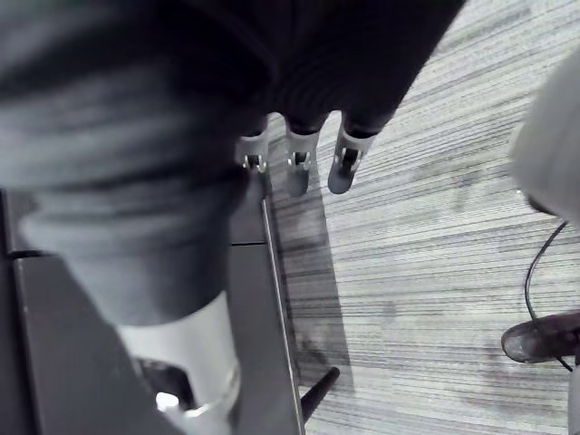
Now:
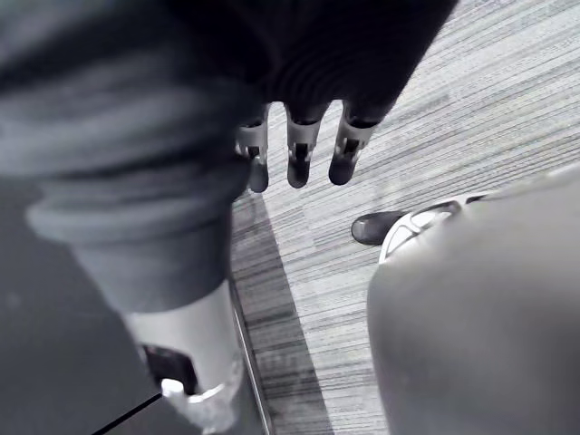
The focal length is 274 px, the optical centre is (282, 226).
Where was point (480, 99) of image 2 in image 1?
[564, 13]
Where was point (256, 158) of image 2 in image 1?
on the gripper
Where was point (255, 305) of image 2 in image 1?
[292, 229]
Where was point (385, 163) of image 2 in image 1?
[444, 87]
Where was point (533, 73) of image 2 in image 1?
out of view
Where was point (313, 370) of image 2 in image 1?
[338, 291]
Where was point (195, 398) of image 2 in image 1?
on the gripper
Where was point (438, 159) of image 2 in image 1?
[505, 82]
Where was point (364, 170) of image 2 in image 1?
[419, 95]
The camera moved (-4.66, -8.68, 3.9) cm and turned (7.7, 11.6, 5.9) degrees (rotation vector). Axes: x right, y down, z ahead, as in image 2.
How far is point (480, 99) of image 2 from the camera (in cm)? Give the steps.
Same point in image 1: (564, 13)
Lens distortion: too large to triangulate
Estimated depth: about 52.8 cm
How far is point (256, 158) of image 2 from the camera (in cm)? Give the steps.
Same point in image 1: it moves with the camera, so can't triangulate
Estimated depth: about 13.8 cm
